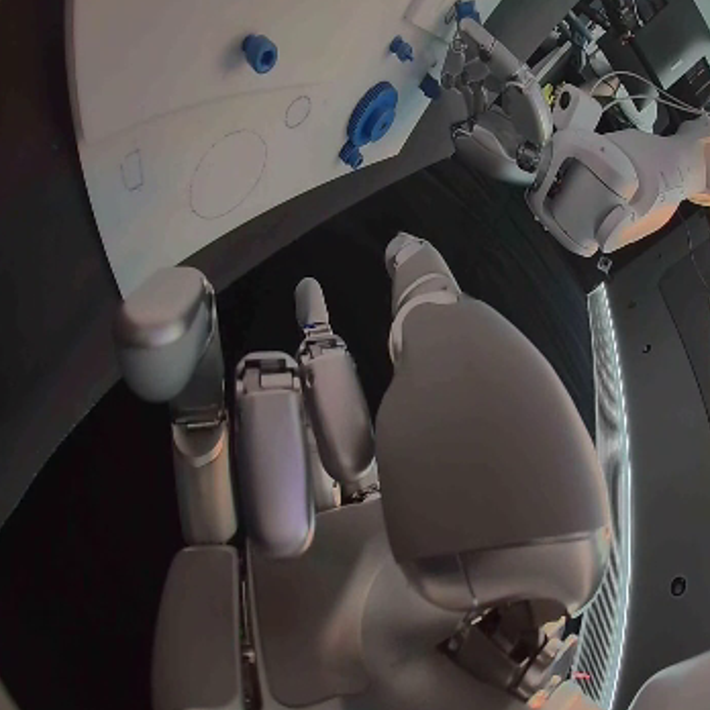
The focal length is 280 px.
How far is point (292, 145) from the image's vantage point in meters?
0.193

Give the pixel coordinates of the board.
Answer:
(211,37)

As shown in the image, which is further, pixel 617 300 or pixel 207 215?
pixel 617 300

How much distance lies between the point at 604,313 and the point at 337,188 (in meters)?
2.692

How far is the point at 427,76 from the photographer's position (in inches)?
9.56

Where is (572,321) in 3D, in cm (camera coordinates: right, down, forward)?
(185.4, -22.0, 187.2)

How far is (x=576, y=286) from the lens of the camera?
6.628ft

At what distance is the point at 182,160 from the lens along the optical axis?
4.87 inches

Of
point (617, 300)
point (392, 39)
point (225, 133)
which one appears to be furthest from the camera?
point (617, 300)

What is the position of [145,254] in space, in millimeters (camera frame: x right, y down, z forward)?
(-140, -51, 149)

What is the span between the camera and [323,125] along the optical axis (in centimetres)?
20.1

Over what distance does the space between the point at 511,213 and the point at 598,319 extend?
1.244m

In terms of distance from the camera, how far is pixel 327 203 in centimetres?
35.1

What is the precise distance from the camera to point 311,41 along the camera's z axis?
4.50 inches

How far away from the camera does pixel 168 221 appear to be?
0.485 feet

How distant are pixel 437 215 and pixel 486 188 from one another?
0.599 metres

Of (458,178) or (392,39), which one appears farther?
(458,178)

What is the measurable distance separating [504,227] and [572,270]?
107.4cm
